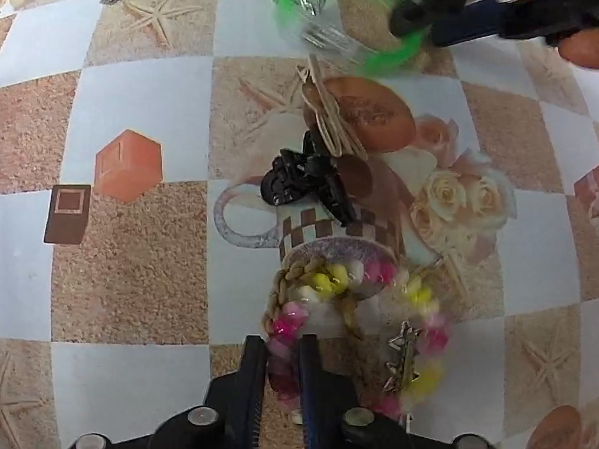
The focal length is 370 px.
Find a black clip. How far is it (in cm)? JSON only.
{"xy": [296, 174], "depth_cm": 13.0}
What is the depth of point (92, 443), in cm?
6.4
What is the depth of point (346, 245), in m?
0.14
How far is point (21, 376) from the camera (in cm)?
11.7
